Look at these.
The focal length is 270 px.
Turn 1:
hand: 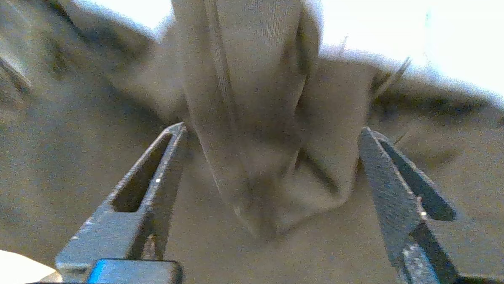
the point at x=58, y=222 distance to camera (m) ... 0.253
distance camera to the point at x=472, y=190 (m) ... 0.219
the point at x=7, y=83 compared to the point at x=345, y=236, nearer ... point at x=345, y=236
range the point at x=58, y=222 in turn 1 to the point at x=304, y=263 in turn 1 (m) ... 0.229
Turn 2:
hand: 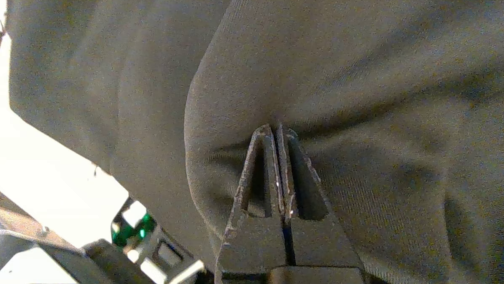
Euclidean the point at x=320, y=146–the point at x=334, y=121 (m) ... 0.013
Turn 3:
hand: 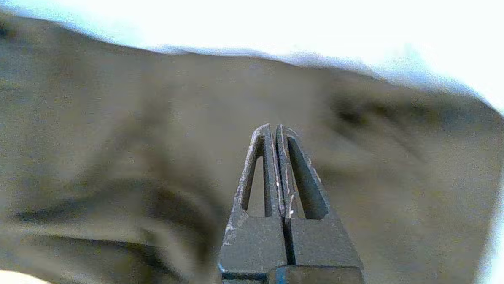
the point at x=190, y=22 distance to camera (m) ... 0.255
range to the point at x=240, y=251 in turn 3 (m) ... 0.073
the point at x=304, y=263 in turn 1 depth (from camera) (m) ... 0.218
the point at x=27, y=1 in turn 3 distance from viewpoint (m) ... 0.292
